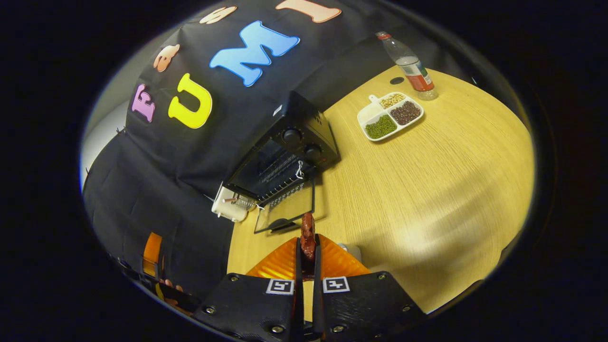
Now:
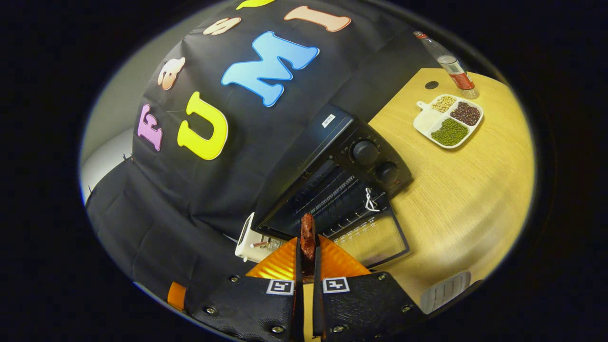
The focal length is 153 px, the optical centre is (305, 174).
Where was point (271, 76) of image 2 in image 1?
[252, 61]
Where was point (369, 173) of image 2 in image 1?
[298, 150]
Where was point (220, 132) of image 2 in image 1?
[205, 106]
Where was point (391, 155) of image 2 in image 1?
[315, 140]
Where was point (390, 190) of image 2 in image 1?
[321, 165]
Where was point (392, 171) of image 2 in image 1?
[315, 151]
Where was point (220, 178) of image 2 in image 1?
[203, 144]
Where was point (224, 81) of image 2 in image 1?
[212, 65]
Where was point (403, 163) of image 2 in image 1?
[329, 146]
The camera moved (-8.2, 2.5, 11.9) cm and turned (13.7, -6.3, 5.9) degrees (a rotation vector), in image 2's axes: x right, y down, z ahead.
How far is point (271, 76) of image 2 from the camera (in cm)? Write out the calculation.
Same point in image 1: (252, 61)
Lens distortion: too large to triangulate
Estimated depth ≈ 44.3 cm
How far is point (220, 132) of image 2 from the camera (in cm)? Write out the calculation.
Same point in image 1: (205, 106)
Lens distortion: too large to triangulate
Estimated depth ≈ 56.8 cm
